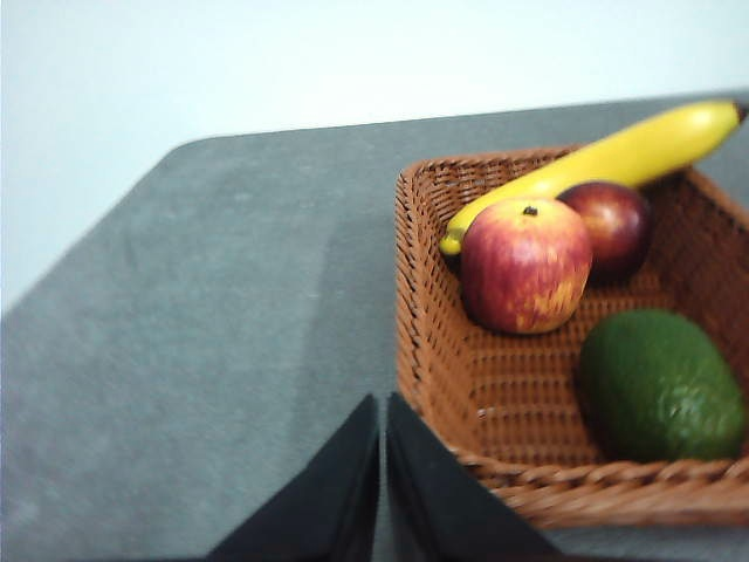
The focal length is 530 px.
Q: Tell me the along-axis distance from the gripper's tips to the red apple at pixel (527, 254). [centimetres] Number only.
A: 15.1
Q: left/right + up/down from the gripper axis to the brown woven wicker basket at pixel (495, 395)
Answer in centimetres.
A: right by 5.6, down by 7.8
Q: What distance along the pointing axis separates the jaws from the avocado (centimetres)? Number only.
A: 6.6
